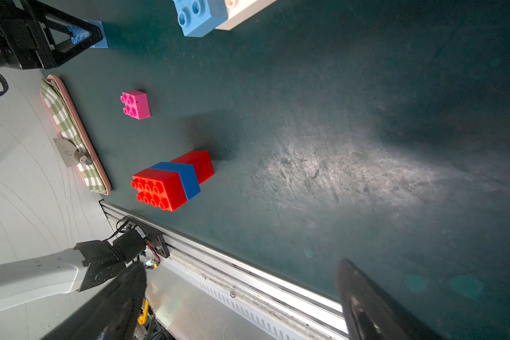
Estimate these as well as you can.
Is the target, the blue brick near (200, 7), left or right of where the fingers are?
left
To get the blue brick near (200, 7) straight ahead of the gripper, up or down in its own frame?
up
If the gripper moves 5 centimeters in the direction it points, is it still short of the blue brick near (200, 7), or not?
yes
